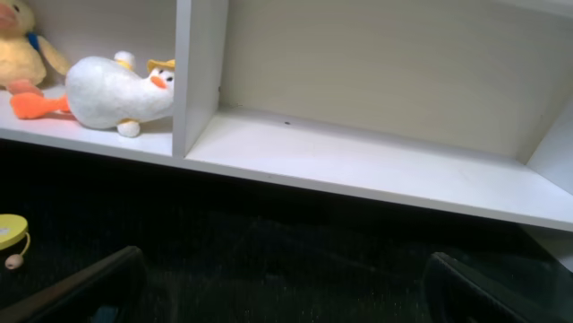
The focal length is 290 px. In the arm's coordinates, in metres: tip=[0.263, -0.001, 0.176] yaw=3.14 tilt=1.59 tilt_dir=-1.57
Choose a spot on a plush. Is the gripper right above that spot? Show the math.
Plush: at (112, 99)
Going straight down, the gripper lands: below the image
Offset right in the image ~ -0.176 m
Offset up in the image ~ 0.218 m
Image right, in the arm's axes = (cos(yaw), sin(yaw)) = (cos(3.14), sin(3.14)) = (-1.000, 0.002)
Image up, in the arm's axes = (-sin(yaw), cos(yaw)) = (-0.002, -1.000)
Move = offset right * image right + offset up * image up = -0.176 * (-1.000, 0.002) + 0.218 * (-0.002, -1.000) = (0.176, -0.218) m
Goal = tip + move = (0.263, -0.001) + (0.176, -0.218) = (0.439, -0.219) m
Length of the move = sqrt(0.176**2 + (-0.218)**2) = 0.280 m
Lined up (within 0.02 m)? 0.280 >= 0.02, so no
